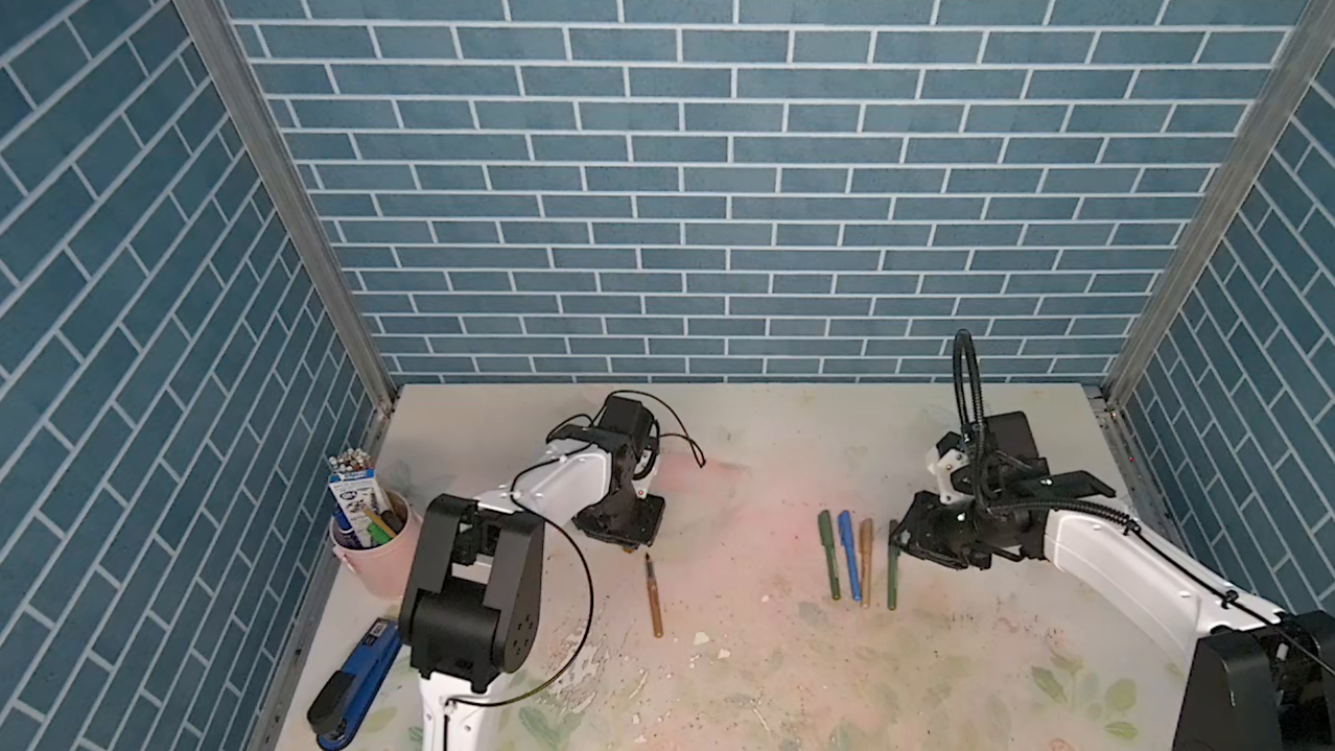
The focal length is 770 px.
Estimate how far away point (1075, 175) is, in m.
0.990
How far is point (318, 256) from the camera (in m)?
1.047
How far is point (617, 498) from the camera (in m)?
0.878
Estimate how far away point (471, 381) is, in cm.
126.8
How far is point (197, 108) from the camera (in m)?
0.842
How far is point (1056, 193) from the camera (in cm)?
101.0
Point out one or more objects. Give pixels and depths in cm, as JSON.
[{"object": "blue pen", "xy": [844, 523], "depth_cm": 106.8}, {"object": "box in pen cup", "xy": [352, 477], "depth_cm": 87.0}, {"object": "blue stapler", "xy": [336, 712], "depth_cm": 85.6}]
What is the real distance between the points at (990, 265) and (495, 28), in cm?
70.6
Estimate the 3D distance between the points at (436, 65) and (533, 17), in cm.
13.3
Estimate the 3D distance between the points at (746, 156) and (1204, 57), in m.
0.534
